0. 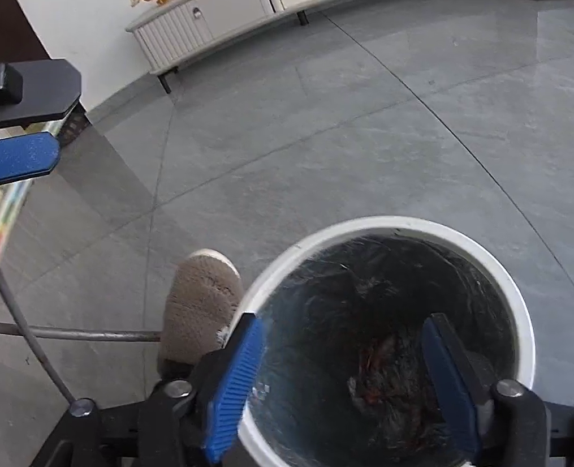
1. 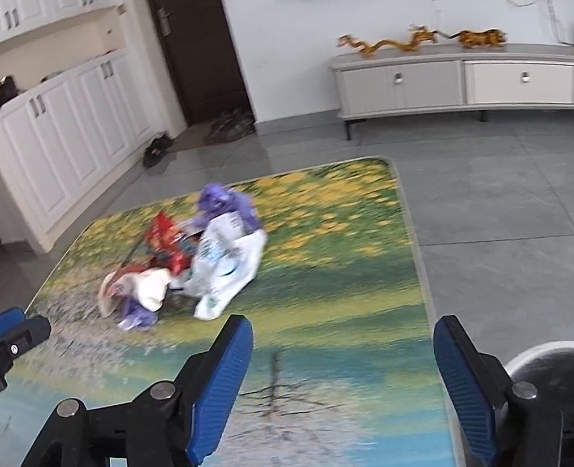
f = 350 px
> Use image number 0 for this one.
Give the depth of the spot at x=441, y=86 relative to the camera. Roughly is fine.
Roughly 33in.
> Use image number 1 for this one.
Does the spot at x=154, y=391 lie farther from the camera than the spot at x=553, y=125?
No
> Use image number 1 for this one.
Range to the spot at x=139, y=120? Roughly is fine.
102in or so.
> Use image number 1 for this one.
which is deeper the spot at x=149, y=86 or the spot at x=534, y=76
Looks like the spot at x=149, y=86.
